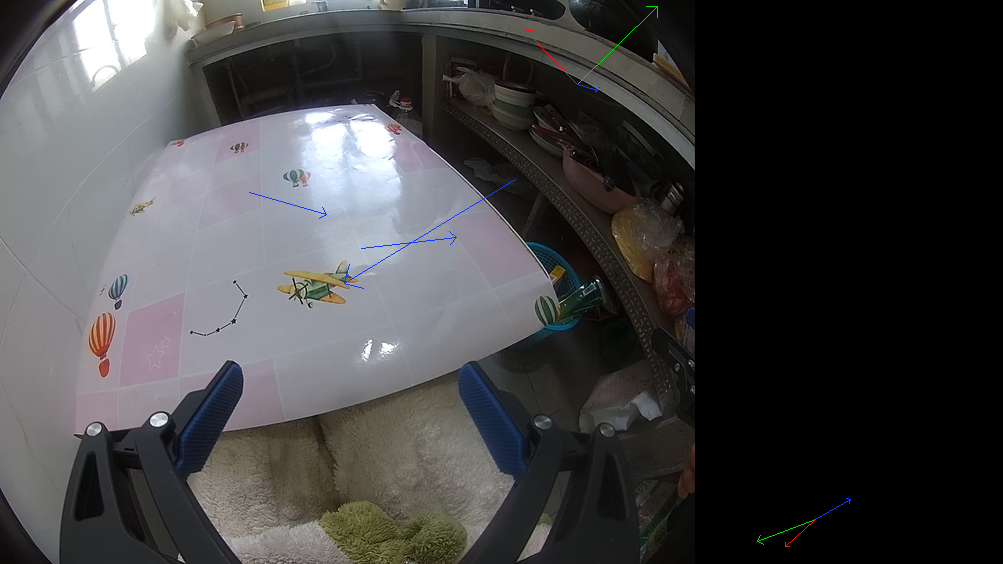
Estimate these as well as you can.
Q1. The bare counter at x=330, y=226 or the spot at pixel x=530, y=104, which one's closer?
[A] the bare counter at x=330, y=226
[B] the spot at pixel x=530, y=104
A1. A

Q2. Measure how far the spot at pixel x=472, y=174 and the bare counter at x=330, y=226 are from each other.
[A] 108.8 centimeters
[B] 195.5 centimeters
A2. A

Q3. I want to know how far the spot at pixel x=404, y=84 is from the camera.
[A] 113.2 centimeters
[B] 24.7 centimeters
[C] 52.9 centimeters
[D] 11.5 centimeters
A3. A

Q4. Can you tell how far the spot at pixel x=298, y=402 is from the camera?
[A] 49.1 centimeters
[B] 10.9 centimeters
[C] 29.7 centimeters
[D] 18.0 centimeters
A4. D

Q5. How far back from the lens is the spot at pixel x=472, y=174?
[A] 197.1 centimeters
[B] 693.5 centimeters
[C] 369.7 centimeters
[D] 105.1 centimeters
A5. D

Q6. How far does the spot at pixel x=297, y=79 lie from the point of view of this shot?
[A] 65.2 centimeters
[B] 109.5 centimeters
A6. B

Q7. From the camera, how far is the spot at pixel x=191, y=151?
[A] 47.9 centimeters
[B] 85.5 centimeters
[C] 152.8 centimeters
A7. A

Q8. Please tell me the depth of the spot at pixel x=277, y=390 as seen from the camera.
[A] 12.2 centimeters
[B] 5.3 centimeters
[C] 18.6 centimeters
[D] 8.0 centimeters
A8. C

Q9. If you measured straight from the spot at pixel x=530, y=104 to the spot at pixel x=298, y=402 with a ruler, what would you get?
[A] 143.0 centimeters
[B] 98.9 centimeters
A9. B

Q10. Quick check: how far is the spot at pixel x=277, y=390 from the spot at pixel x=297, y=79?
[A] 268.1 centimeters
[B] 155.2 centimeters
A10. B

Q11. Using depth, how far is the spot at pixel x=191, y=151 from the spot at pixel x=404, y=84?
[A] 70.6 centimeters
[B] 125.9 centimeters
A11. B

